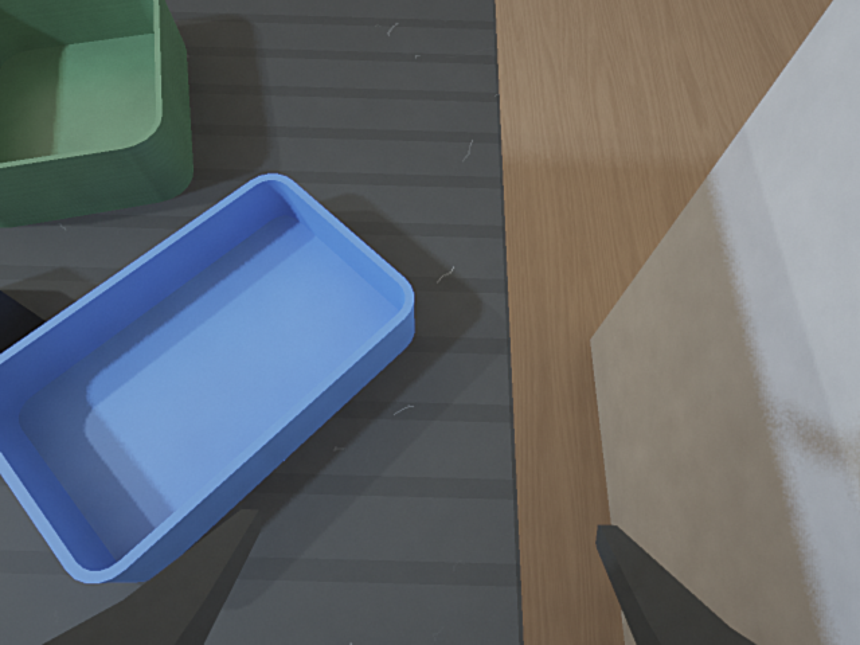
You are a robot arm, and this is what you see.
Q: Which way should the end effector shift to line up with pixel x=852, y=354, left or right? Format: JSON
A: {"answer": "right"}
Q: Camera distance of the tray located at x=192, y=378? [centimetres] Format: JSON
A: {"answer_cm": 22.1}
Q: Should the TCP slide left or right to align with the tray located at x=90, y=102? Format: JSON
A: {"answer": "left"}
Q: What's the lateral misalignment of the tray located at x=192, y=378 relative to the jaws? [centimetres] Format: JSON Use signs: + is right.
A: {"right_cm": -10.0}
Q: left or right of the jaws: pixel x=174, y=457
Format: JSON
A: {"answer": "left"}
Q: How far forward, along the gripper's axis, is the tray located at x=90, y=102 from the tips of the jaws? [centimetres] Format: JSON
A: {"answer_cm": 19.2}
